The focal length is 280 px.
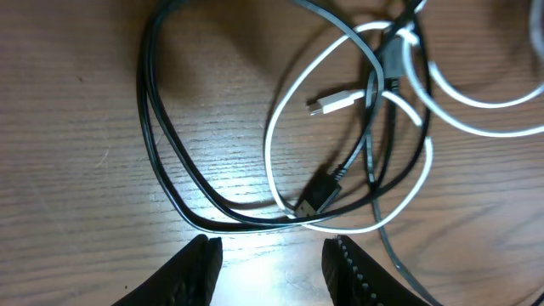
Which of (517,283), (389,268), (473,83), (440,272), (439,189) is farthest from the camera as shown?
(517,283)

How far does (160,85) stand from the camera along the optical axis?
13.2 cm

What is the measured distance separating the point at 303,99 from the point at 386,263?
0.158 metres

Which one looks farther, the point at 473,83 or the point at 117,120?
the point at 473,83

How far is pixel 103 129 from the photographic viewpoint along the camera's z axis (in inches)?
5.22

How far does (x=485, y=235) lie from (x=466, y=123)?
0.122 meters

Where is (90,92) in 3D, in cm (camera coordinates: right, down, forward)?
(-8.4, -2.8, 12.5)

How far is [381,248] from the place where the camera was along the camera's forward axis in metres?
0.215

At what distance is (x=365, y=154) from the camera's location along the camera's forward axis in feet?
0.569

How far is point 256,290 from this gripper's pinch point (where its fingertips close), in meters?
0.122

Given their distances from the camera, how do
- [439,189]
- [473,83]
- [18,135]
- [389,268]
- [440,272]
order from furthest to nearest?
[440,272] → [389,268] → [439,189] → [473,83] → [18,135]

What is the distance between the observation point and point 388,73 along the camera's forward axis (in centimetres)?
15.4

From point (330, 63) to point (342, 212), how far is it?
0.307ft

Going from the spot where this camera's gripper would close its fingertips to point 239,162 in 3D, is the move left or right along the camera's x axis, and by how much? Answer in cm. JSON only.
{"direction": "left", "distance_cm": 1.9}

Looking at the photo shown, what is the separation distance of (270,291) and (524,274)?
276 mm

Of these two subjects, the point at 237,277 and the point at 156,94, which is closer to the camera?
the point at 156,94

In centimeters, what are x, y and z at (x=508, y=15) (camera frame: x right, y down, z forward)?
(14.2, -8.3, 16.5)

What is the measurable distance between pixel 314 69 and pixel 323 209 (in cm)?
8.6

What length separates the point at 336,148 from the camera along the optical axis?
0.169 meters

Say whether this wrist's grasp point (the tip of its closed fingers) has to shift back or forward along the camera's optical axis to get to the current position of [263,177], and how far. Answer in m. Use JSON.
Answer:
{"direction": "forward", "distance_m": 0.070}

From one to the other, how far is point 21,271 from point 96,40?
0.132m

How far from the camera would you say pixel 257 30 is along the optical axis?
133mm

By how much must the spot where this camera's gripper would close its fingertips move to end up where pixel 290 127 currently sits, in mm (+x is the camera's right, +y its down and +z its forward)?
(10, -49, 61)

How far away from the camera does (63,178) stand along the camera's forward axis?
0.136 m

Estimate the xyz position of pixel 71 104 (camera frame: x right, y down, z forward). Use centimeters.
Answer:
(-9.3, -2.2, 12.5)

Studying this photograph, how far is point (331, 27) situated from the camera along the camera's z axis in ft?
0.464

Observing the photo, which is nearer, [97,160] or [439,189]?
[97,160]
